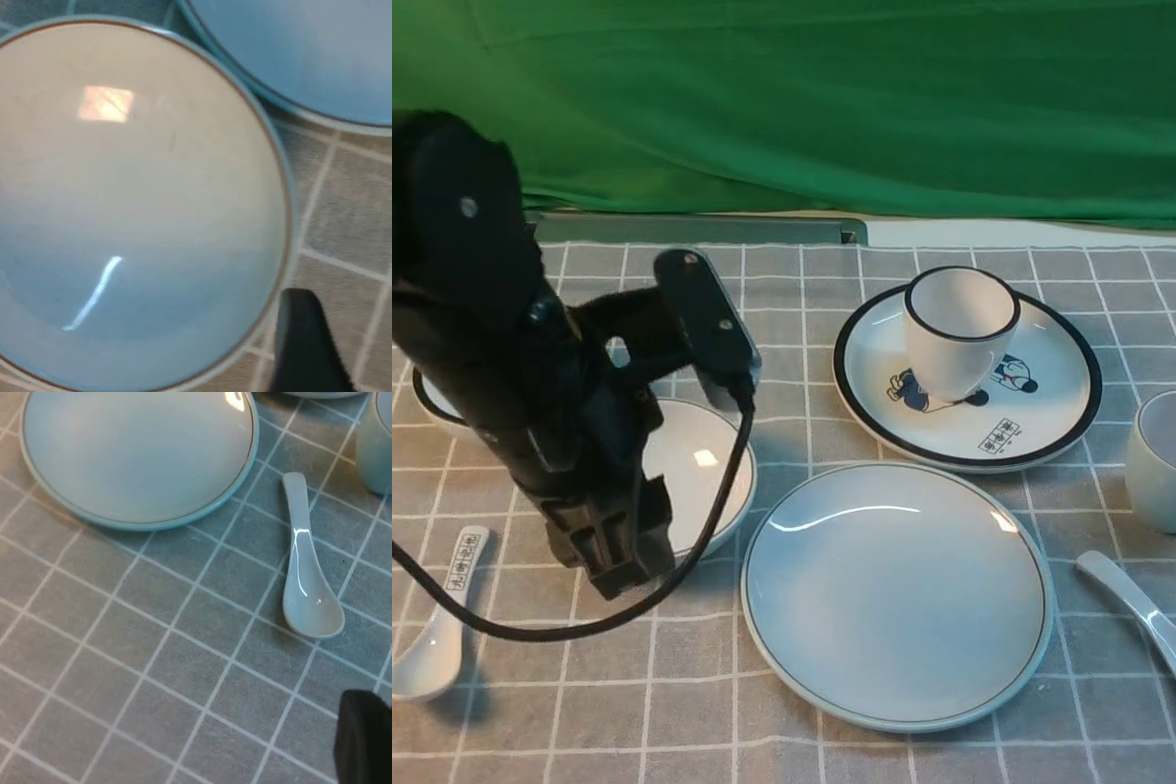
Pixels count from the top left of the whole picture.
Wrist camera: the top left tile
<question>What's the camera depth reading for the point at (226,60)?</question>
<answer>0.181 m</answer>
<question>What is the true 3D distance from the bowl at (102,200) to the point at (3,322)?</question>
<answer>0.064 m</answer>
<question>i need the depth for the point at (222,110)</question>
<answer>0.190 m</answer>
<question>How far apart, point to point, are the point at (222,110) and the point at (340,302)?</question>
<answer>0.092 m</answer>
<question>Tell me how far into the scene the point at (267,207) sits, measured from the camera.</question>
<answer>0.200 m</answer>
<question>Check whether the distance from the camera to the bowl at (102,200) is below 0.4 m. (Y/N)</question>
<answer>Y</answer>
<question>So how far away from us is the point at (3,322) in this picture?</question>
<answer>0.200 m</answer>
